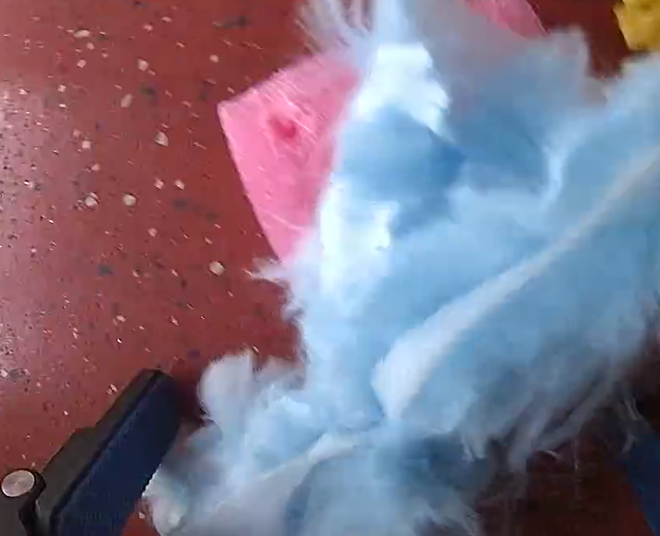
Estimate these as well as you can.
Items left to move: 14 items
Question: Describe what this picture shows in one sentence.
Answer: A fluffy light blue item lies between dark gripper fingers over a speckled dark red surface, partly covering a flat pink piece, with a bit of something yellow in the top right corner.

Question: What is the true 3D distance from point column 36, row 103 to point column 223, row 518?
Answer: Roughly 11.4 cm.

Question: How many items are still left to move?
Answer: There are 14 items left to move.

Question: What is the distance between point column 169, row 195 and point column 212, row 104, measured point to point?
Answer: Just about 2.3 cm.

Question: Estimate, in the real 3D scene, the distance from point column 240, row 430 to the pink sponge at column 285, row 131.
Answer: My estimate is 6.1 cm.

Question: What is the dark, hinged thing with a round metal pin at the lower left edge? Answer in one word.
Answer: Gripper

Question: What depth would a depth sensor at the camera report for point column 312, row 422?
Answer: I'd say 8.2 cm.

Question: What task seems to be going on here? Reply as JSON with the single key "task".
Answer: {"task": "handling a fluffy light blue item with a gripper"}

